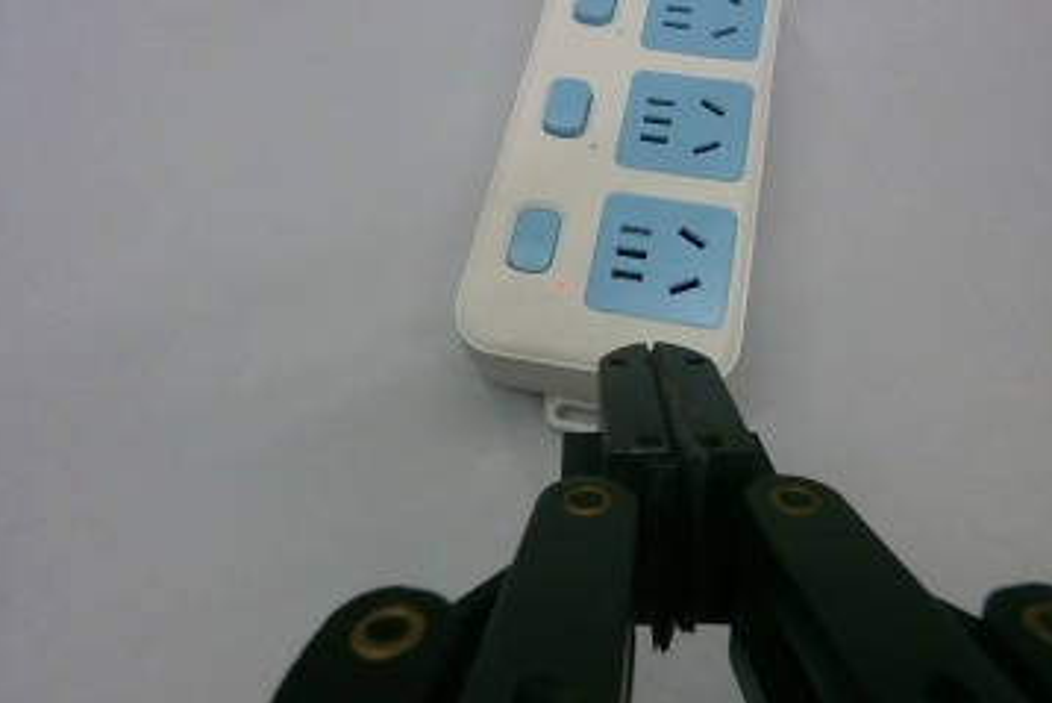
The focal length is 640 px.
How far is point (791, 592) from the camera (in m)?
0.06
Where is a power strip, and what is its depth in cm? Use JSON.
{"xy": [615, 242], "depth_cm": 16.1}
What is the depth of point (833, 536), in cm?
6.6
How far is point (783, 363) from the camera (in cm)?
17.9
